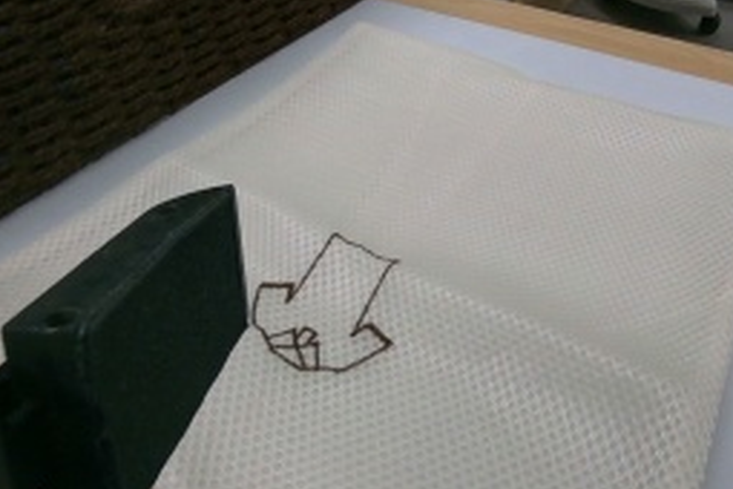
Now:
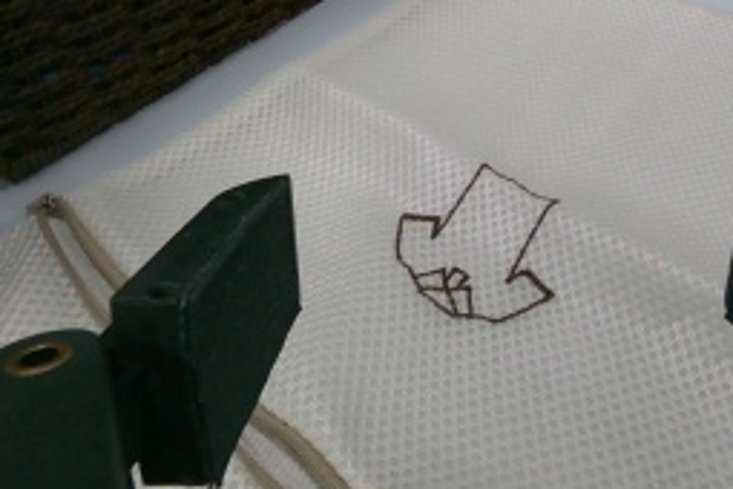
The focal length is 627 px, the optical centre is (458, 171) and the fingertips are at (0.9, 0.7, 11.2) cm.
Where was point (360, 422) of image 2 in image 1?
[207, 469]
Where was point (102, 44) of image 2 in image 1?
out of view
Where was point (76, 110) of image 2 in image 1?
out of view
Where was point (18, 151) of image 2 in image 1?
out of view
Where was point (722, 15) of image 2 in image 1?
[558, 90]
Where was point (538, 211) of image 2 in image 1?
[380, 271]
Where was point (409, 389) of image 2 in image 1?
[256, 437]
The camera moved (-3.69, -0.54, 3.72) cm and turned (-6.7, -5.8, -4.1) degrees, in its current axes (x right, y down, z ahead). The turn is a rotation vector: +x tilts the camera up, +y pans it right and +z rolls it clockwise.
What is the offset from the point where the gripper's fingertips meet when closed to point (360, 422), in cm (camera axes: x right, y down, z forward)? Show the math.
Match in image 1: (207, 469)
Lens distortion: small
With the camera's turn undone = (207, 469) rotated by (6.7, 5.8, 4.1) degrees = (271, 360)
Disparity in x = 271 - 360 = -89 px
Pixels from centre = 271 - 458 = -187 px
Depth = (focal length · move right - pixels from centre · move ahead) / disparity = (627 · (-3.69) - (-187) · 3.72) / (-89) = (-2313.63 - (-695.64)) / (-89) = -1617.99 / (-89) = 18.2 cm
Right of the camera = (x - centre x) · depth / focal length = (360 - 458) · 18.2 / 627 = -2.8 cm
Down from the camera = (y - centre y) · depth / focal length = (422 - 171) · 18.2 / 627 = 7.3 cm
Offset = (right, down, depth) - fingertips = (-2.8, 7.3, 18.2) - (0.9, 0.7, 11.2) = (-3.7, 6.6, 7.0) cm
Between the fingers? no
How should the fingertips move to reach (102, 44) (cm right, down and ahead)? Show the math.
Match in image 1: out of view, so can't triangulate
Estimated depth ≈ 25.9 cm
Right of the camera ≈ -14.9 cm
Down from the camera ≈ -5.3 cm
Offset = (right, down, depth) - fingertips = (-14.9, -5.3, 25.9) - (0.9, 0.7, 11.2) = (-15.8, -6.0, 14.7) cm
Between the fingers? no
